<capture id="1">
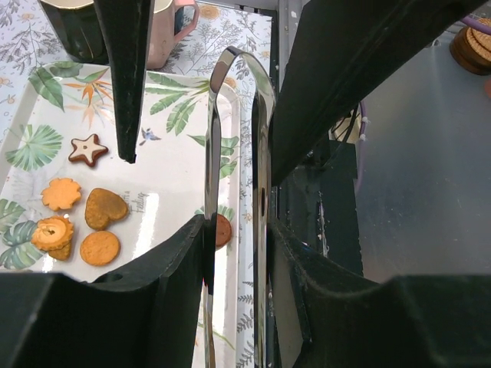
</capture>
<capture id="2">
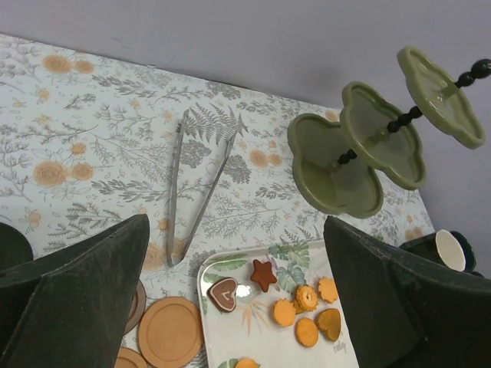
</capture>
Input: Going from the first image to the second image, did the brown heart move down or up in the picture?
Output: down
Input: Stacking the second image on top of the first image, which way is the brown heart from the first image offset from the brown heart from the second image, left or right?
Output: left
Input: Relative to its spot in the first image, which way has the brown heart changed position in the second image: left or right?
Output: right
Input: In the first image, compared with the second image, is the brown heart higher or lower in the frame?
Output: higher
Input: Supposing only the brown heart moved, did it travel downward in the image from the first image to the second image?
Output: yes
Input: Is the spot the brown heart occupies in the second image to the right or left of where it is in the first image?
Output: right
